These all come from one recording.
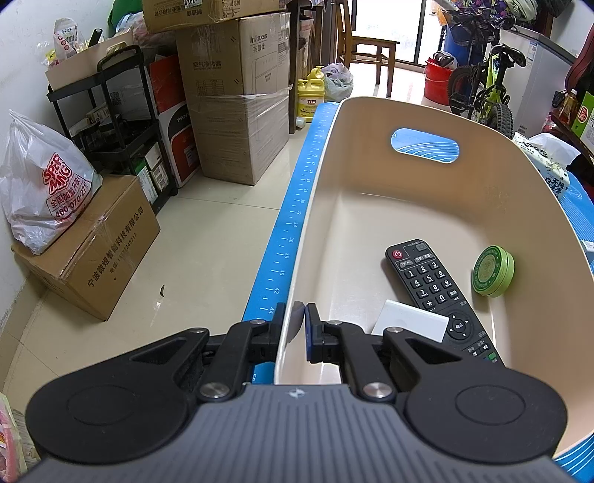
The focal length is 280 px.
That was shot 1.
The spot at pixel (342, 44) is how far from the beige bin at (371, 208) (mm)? About 1884 mm
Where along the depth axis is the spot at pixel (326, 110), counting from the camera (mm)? About 476 mm
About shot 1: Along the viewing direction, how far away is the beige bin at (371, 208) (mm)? About 302 mm
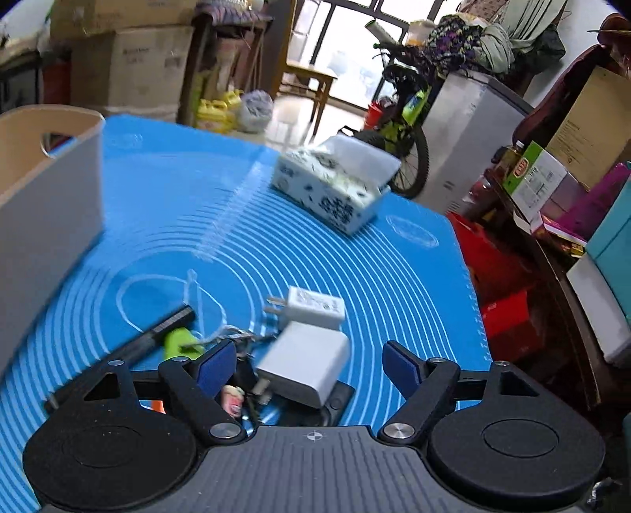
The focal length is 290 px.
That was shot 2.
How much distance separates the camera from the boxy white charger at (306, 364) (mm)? About 184 mm
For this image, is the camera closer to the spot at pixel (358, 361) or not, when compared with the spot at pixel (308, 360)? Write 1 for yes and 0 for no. 0
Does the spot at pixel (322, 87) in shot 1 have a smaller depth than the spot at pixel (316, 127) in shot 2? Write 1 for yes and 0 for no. 1
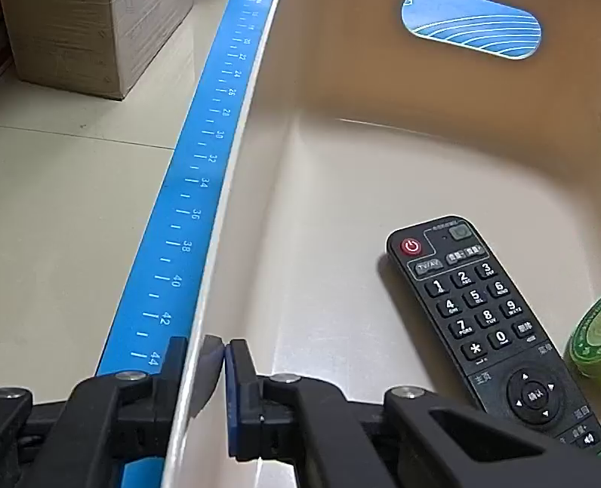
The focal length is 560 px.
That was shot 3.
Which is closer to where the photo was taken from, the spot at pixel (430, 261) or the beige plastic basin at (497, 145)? The spot at pixel (430, 261)
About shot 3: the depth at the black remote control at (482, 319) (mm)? About 229 mm
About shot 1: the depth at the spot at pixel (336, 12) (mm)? About 1435 mm
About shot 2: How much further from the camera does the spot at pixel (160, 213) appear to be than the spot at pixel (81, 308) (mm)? About 99 mm
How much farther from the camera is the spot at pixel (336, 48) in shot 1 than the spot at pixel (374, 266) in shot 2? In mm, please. 1354 mm
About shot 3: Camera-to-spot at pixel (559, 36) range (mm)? About 273 mm
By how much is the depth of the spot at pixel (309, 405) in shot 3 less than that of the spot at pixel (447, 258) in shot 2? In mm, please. 310 mm
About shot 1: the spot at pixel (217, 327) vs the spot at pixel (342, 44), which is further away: The spot at pixel (342, 44)
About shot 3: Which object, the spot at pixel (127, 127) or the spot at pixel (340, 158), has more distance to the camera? The spot at pixel (127, 127)
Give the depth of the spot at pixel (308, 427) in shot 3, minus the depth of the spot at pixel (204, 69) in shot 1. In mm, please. -617 mm
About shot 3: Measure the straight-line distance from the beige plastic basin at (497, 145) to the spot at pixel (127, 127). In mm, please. About 783 mm
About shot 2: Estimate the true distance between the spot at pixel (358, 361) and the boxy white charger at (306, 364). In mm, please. About 74 mm
